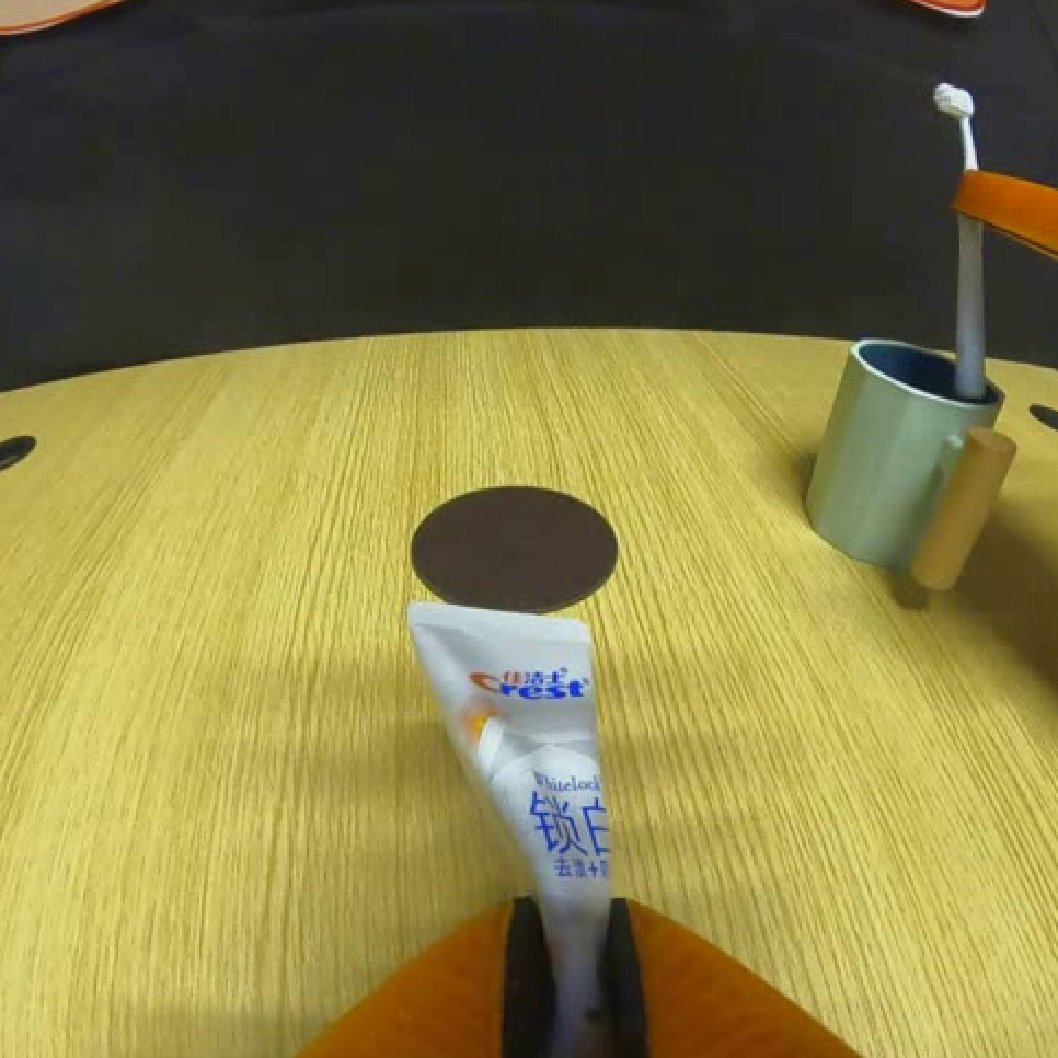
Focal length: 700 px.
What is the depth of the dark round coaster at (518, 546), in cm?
34.0
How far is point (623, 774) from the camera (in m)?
0.238
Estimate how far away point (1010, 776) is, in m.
0.236
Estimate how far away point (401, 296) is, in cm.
54.9
